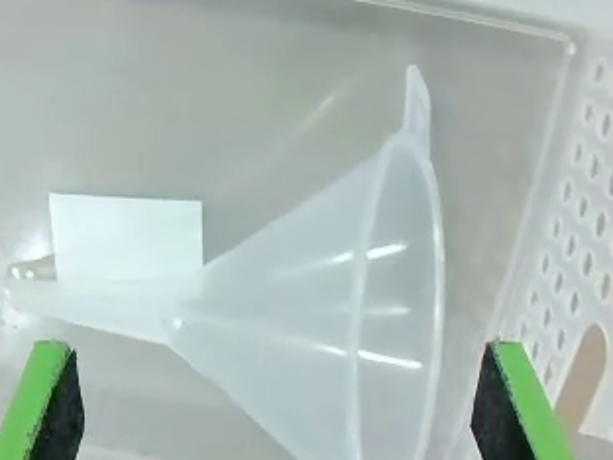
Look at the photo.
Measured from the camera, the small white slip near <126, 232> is 0.22 m away.
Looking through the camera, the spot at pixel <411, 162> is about 0.21 m away.
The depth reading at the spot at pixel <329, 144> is 0.21 m.
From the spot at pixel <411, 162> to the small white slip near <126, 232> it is 0.09 m.
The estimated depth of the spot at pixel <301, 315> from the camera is 0.23 m.
